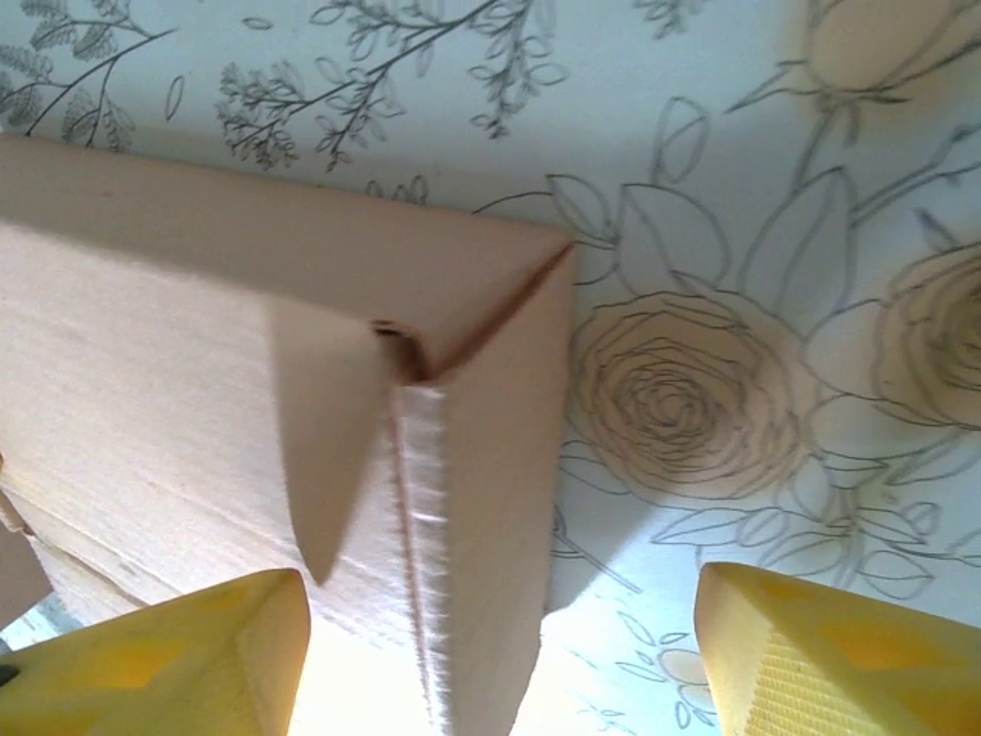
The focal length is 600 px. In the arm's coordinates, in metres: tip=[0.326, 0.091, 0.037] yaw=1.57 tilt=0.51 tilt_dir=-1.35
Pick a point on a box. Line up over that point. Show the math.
Box: at (261, 371)
Going straight down, the gripper lands at: (502, 595)
Offset right in the picture: about -0.026 m
Offset up in the picture: about 0.040 m
Picture right, in the arm's axes = (cos(yaw), sin(yaw)) = (cos(1.57), sin(1.57)) = (0.001, 1.000)
Picture up, in the arm's axes = (-sin(yaw), cos(yaw)) = (-1.000, 0.001)
Move = offset right * picture right + offset up * picture up = -0.026 * (0.001, 1.000) + 0.040 * (-1.000, 0.001) = (-0.040, -0.026) m
Target = tip + move = (0.326, 0.091) + (-0.040, -0.026) = (0.286, 0.065) m
Distance to move = sqrt((-0.040)^2 + (-0.026)^2) = 0.048 m
Already lined up (within 0.02 m)? 0.048 >= 0.02, so no
